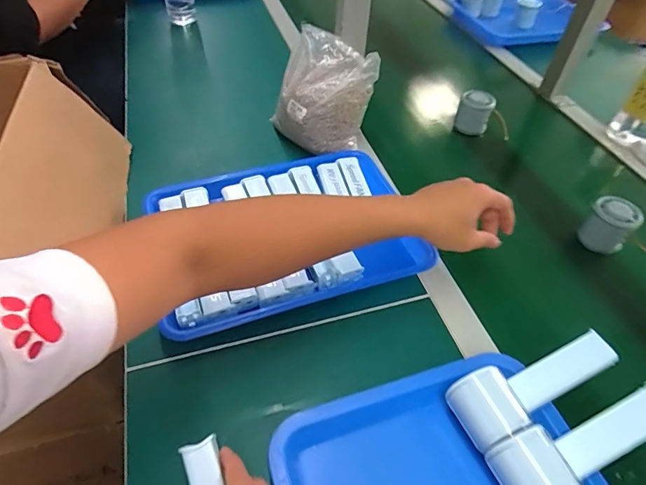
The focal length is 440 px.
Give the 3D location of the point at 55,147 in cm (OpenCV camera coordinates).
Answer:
(-38.2, -13.5, 62.6)

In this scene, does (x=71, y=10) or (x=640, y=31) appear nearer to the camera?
(x=71, y=10)

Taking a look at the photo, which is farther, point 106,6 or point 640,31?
point 640,31

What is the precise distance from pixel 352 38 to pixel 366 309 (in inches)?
16.76

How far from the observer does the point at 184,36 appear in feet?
3.349

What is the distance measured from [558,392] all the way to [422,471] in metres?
0.148

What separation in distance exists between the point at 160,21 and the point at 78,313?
3.102ft

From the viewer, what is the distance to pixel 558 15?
1.079 metres

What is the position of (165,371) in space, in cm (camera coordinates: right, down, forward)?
(-16.3, 13.3, 45.5)

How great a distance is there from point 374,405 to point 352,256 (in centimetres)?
17.3

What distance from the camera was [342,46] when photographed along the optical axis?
0.661 m

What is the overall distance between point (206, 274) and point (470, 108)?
0.598 metres

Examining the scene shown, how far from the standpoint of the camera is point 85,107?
2.093ft

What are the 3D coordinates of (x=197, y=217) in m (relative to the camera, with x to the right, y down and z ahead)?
(-0.099, -0.020, 0.346)

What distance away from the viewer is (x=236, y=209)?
1.184ft

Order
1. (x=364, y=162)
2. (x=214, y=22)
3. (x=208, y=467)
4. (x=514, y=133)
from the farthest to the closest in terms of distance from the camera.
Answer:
(x=214, y=22) → (x=514, y=133) → (x=364, y=162) → (x=208, y=467)

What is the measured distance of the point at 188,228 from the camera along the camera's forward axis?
339 millimetres

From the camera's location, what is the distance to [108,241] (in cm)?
31.4

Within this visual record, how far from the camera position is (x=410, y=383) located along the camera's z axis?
422 millimetres

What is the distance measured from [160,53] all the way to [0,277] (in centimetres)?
78.9

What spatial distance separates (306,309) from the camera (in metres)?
0.495

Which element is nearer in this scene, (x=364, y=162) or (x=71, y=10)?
(x=364, y=162)

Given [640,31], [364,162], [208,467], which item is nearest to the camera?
[208,467]
